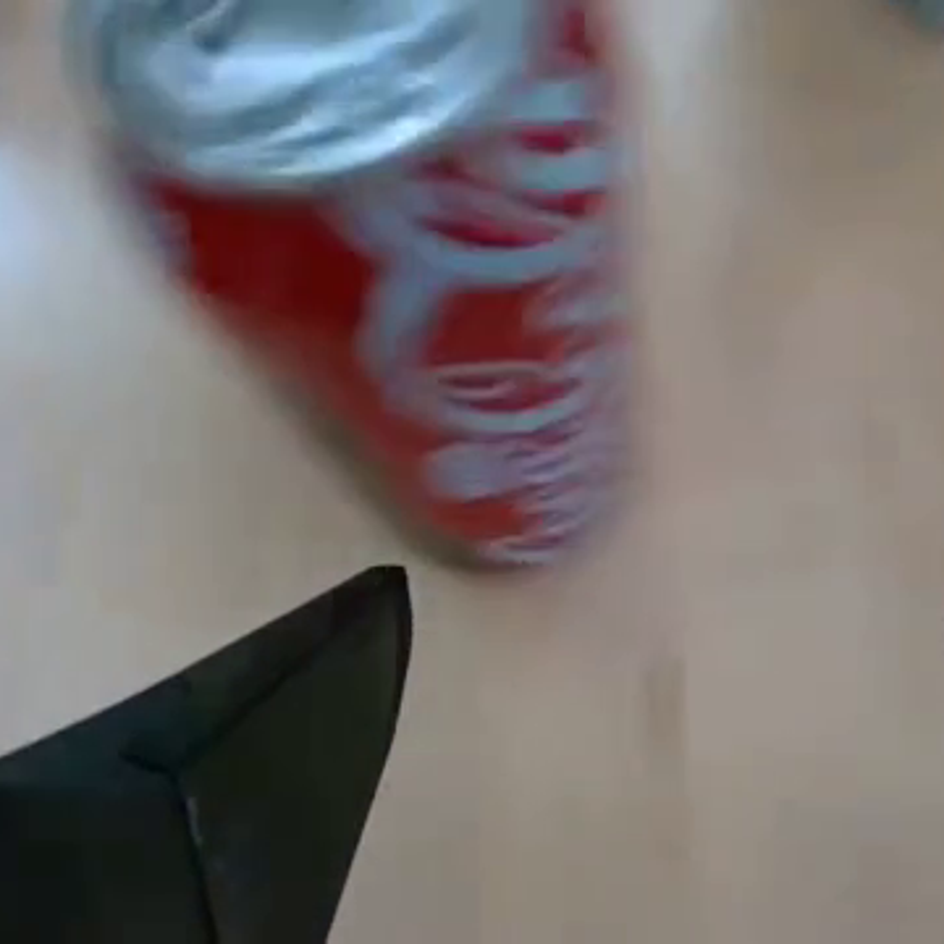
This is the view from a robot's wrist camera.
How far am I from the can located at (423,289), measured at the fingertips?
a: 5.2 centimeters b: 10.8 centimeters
a
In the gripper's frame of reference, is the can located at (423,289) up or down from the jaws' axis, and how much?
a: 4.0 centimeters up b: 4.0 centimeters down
a
